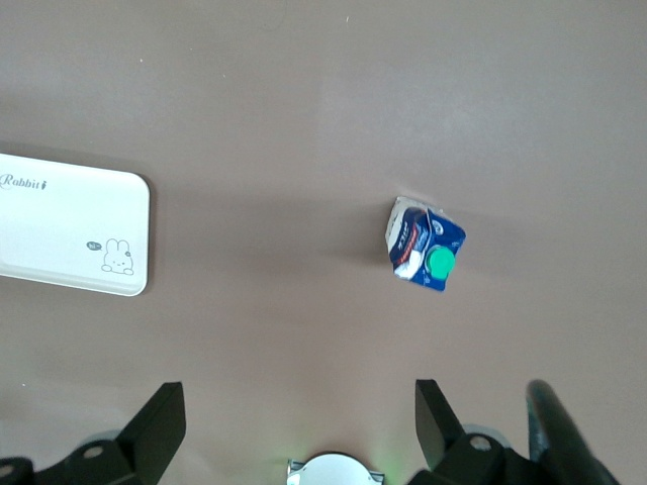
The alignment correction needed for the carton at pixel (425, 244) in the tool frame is 12.4 cm right and 2.8 cm up.
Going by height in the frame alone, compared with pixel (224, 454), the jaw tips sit higher.
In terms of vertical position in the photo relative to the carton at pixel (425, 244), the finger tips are further down.
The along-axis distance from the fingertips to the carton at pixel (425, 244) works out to 27.7 cm.
